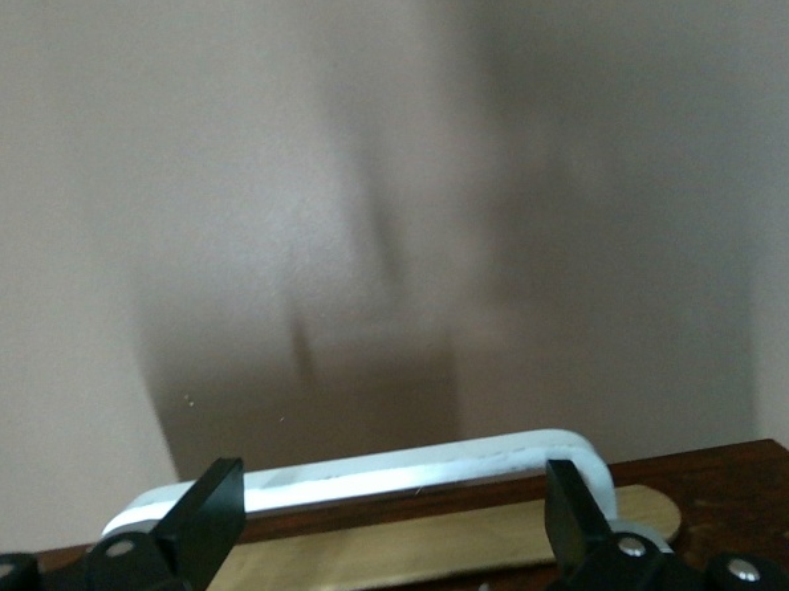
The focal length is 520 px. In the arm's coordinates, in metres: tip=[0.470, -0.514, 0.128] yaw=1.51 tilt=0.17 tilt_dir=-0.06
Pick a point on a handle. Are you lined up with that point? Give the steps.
Handle: at (398, 467)
Going straight down, the gripper lands at: (396, 472)
Gap right in the picture ≈ 0.001 m
Gap up in the picture ≈ 0.004 m
Picture right, in the arm's axes = (cos(yaw), sin(yaw)) = (cos(1.51), sin(1.51)) = (0.061, 0.998)
Picture up, in the arm's axes = (-sin(yaw), cos(yaw)) = (-0.998, 0.061)
Move = gap right × picture right + gap up × picture up = 0.001 × (0.061, 0.998) + 0.004 × (-0.998, 0.061) = (-0.004, 0.001) m
Target = tip + move = (0.470, -0.514) + (-0.004, 0.001) = (0.466, -0.513) m
Length of the move = √((-0.004)² + 0.001²) = 0.004 m
Lined up (within 0.02 m)? 0.004 < 0.02, so yes
